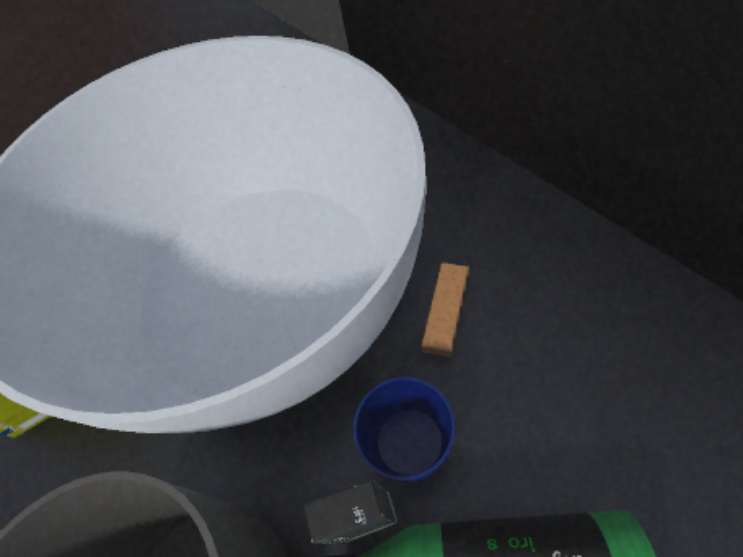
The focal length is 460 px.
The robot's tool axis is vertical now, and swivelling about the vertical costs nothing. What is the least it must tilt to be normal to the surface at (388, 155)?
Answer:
75 degrees
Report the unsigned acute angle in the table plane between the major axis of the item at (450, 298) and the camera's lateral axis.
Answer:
74 degrees
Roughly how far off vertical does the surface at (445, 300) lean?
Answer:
90 degrees
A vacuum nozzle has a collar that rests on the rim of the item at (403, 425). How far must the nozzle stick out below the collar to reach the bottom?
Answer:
3.4 cm
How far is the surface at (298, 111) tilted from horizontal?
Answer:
73 degrees
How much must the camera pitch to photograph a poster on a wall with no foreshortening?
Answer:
58 degrees
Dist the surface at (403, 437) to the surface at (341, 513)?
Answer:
7.3 cm
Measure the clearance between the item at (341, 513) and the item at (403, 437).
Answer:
0.4 cm
